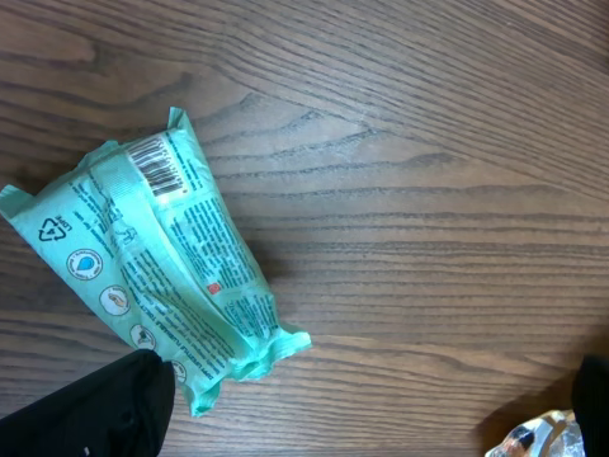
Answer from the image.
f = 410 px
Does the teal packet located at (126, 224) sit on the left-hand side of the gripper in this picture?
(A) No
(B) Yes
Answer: B
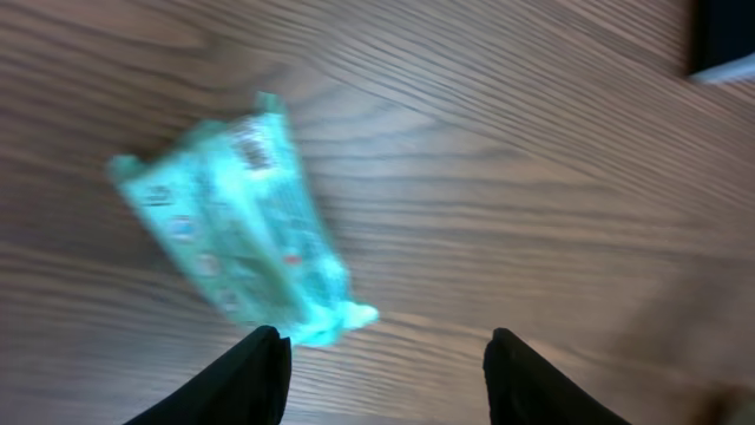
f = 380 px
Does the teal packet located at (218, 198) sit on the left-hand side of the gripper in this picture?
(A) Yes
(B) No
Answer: A
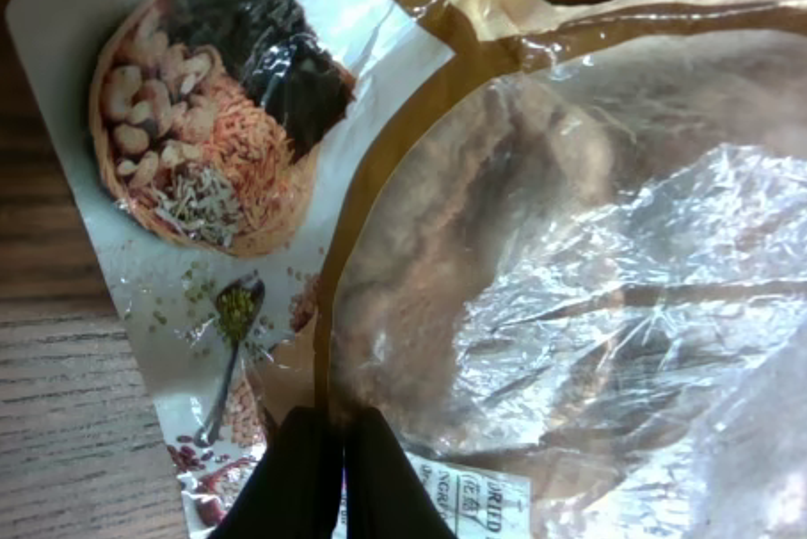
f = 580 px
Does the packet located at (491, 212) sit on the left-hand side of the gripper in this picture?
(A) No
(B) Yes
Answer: A
